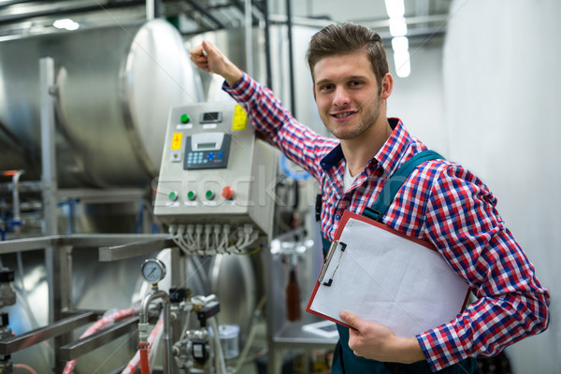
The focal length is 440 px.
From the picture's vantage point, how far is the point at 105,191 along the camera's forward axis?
8.05 feet

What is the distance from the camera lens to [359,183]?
1.06 meters

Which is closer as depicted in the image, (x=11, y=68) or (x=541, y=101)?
(x=541, y=101)

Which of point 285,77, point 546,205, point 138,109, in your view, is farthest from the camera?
point 285,77

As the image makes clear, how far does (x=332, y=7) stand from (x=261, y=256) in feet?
13.7

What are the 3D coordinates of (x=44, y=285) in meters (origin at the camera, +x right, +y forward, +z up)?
(-1.23, 2.28, -0.52)

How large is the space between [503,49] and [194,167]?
184cm

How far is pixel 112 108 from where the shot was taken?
2.17 meters

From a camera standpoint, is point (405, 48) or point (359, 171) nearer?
point (359, 171)

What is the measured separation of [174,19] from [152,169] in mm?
2668

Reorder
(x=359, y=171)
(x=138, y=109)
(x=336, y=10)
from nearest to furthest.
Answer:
(x=359, y=171), (x=138, y=109), (x=336, y=10)

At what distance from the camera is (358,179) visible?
108 centimetres

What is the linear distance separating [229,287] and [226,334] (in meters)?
0.43

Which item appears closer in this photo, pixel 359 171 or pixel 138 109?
pixel 359 171

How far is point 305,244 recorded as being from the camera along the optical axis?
2586 mm

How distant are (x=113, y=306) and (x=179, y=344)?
96cm

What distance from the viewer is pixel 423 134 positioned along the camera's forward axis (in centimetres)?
337

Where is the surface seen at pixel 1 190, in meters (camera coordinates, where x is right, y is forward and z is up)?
(-1.44, 2.24, -0.02)

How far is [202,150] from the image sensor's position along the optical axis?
1530 millimetres

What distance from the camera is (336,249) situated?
1.02m

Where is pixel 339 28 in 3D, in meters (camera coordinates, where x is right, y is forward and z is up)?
(0.15, 1.09, 0.40)

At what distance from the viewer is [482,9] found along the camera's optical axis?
281 centimetres

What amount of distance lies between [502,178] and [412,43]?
252cm
